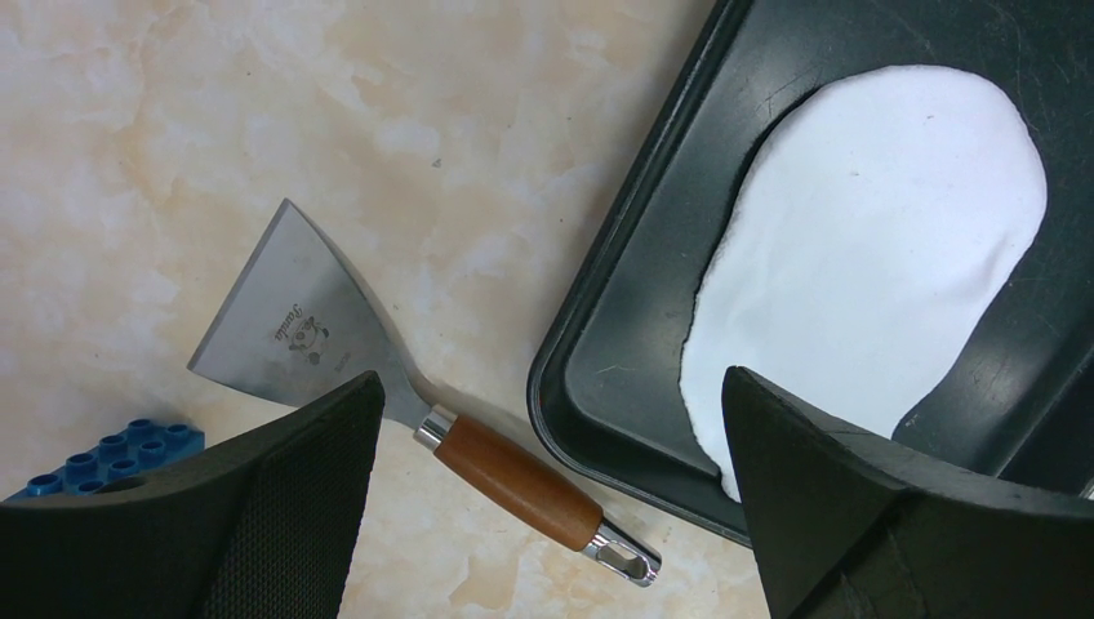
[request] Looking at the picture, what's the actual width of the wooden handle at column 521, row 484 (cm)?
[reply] 2.4 cm
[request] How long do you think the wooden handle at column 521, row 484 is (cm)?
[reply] 7.6 cm
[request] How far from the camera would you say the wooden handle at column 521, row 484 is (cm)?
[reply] 23.4 cm
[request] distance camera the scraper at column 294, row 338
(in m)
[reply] 0.242 m
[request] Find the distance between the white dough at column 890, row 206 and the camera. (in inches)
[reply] 8.9 in
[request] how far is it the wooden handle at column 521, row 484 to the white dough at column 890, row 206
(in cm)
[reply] 19.0 cm
